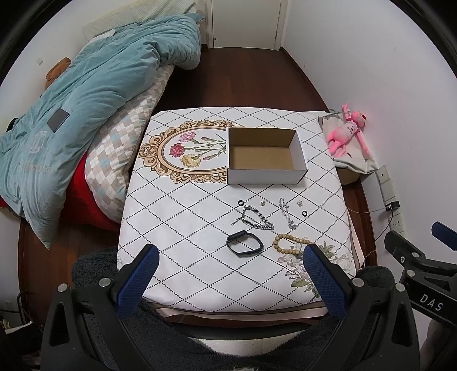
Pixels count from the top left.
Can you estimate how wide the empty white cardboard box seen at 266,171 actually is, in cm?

~19.1 cm.

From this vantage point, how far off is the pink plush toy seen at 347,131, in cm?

~74.5 cm.

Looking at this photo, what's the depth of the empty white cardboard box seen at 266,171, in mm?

~357 mm.

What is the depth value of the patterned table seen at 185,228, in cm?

~37.1 cm.

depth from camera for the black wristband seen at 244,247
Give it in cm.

~35.8 cm.

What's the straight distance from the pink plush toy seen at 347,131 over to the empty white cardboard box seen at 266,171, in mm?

~736 mm.

